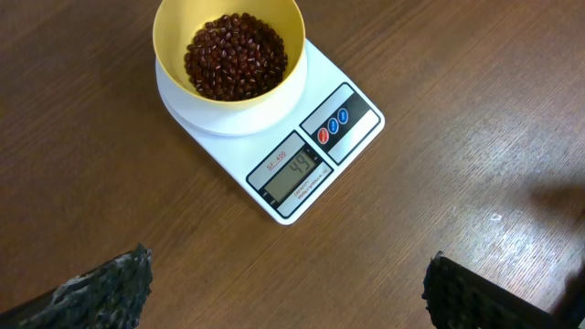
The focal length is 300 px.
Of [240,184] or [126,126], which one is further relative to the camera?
[126,126]

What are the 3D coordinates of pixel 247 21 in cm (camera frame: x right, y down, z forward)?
(-4.3, -13.5, 27.8)

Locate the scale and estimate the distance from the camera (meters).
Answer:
(361, 129), 0.299 meters

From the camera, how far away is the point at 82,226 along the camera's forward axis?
0.282 meters

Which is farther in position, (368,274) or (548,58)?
(548,58)

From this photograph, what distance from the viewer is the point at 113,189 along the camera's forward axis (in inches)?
11.41

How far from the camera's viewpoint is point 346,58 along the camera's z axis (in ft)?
1.084

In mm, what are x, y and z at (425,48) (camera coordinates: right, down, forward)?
(152, -134, 339)

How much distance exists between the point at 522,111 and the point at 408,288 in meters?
0.239

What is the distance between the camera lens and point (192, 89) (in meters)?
0.262

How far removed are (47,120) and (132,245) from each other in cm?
15.5

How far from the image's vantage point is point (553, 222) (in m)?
0.314

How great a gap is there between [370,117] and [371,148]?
0.034 m

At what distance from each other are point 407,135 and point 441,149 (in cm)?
4.1

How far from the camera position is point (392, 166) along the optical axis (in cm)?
31.2

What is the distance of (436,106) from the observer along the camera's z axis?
328 millimetres

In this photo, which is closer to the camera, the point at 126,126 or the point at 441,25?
the point at 126,126

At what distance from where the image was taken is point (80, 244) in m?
0.279
